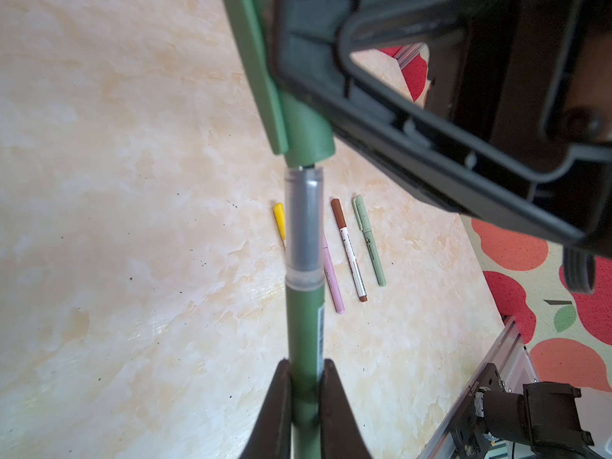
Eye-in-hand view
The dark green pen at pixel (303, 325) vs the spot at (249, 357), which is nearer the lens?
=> dark green pen at pixel (303, 325)
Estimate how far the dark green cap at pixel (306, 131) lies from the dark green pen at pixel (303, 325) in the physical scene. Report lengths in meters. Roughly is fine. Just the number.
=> 0.05
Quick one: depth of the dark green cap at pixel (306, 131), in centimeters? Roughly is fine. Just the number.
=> 6
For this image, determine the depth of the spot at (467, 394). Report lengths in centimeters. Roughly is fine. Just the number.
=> 44
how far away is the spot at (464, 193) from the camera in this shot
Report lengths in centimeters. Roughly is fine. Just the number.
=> 6
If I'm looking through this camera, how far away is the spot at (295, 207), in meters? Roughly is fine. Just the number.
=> 0.06
